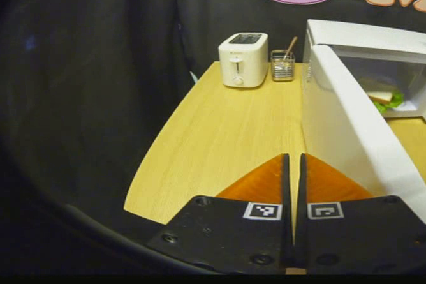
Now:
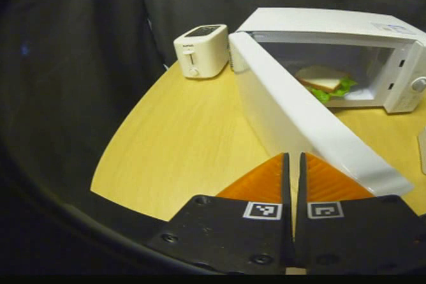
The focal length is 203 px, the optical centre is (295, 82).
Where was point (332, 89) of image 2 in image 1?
[388, 101]
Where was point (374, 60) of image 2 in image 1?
[418, 75]
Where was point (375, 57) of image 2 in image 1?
[420, 73]
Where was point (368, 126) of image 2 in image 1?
[410, 133]
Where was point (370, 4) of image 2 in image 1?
[404, 21]
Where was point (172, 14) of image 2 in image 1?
[207, 18]
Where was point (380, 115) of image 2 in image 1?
[419, 124]
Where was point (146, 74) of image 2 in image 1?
[174, 80]
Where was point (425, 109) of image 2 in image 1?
out of view
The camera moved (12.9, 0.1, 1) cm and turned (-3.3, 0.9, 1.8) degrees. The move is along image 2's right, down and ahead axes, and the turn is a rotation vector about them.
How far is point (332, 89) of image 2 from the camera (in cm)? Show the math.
In image 1: (388, 101)
Lens distortion: too large to triangulate
Estimated depth ~ 42.5 cm
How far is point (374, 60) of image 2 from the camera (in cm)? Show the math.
In image 1: (418, 75)
Lens distortion: too large to triangulate
Estimated depth ~ 47.4 cm
